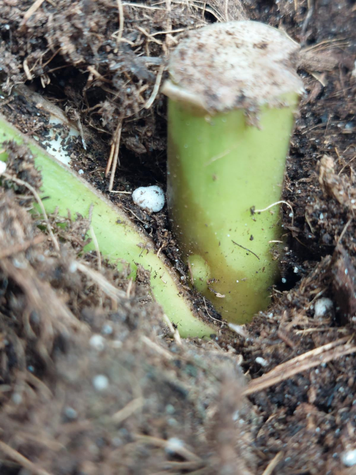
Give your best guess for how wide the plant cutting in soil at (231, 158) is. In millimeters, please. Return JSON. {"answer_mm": 17}
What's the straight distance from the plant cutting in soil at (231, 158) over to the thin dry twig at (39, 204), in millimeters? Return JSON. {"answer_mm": 29}
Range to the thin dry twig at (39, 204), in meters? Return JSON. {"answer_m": 0.069}
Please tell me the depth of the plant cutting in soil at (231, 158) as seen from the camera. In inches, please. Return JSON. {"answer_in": 2.7}
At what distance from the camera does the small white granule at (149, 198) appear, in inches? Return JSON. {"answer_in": 3.3}
